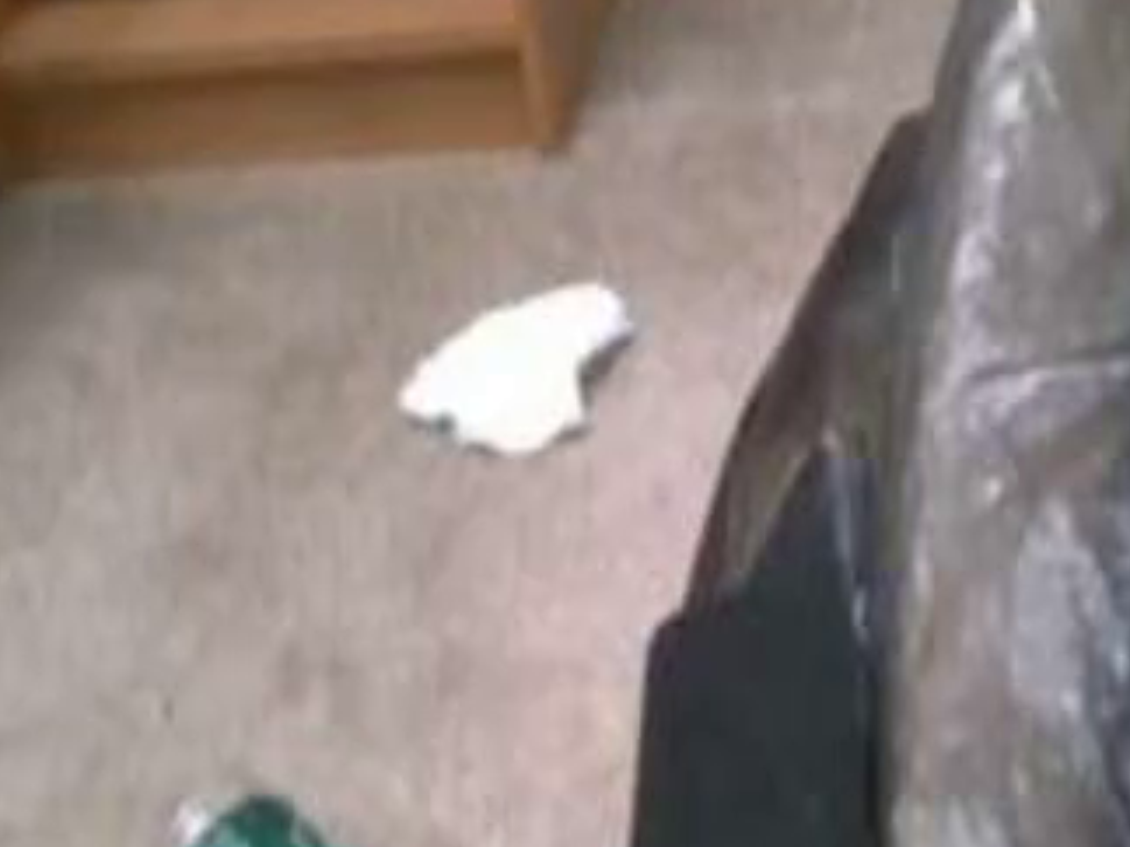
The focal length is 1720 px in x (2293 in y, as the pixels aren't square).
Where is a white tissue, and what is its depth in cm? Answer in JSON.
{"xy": [505, 376], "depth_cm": 90.8}
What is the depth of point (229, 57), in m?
1.107
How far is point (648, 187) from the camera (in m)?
1.051
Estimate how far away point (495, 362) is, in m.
0.916
